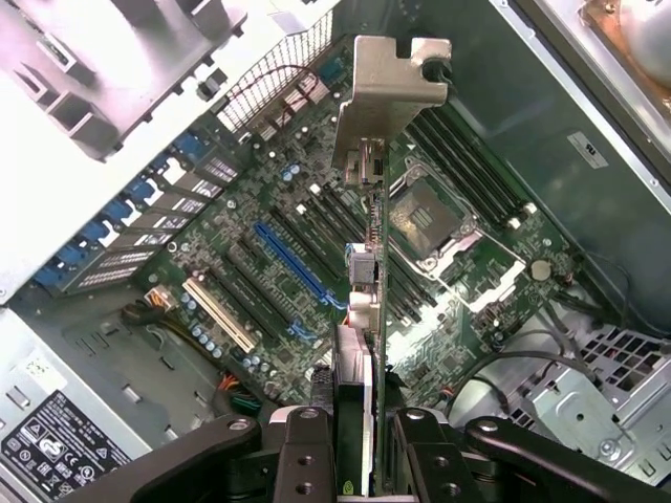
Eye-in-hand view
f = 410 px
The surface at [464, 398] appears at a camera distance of 16.1 in.
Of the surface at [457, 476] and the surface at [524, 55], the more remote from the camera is the surface at [524, 55].
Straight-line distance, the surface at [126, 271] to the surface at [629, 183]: 15.0 in.
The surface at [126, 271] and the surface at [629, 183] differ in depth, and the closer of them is the surface at [629, 183].
